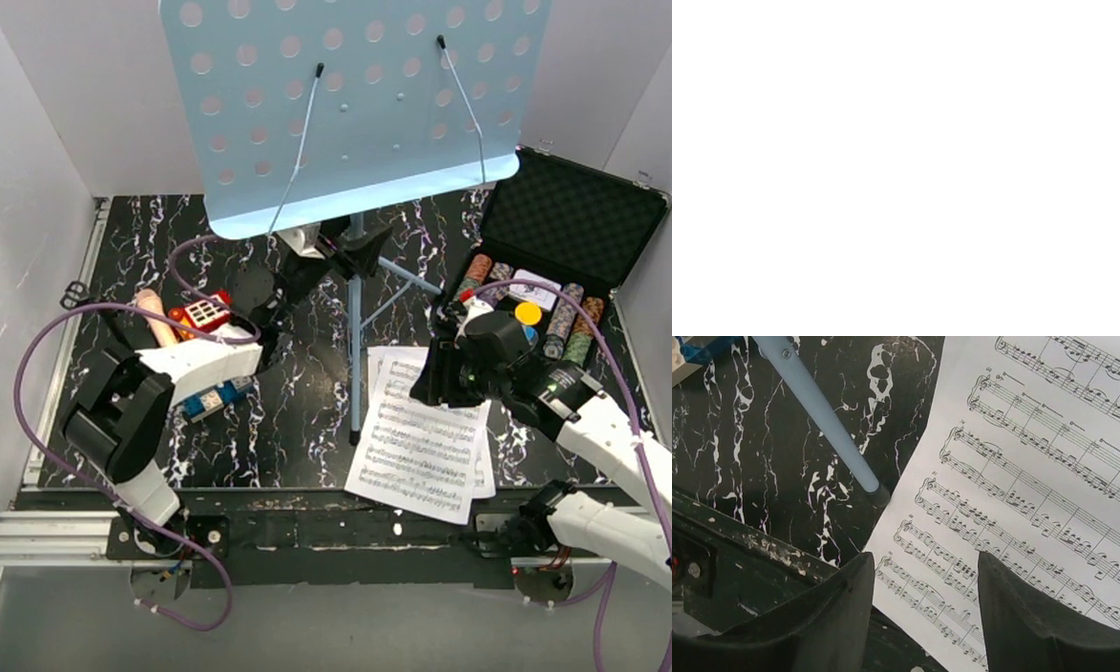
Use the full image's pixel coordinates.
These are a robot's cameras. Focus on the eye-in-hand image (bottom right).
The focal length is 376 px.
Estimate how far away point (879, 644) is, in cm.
35.6
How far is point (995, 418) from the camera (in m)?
0.261
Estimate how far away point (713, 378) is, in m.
0.384
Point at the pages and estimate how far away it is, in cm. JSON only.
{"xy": [1071, 492], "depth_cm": 24.9}
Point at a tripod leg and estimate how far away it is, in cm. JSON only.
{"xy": [805, 387], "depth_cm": 19.6}
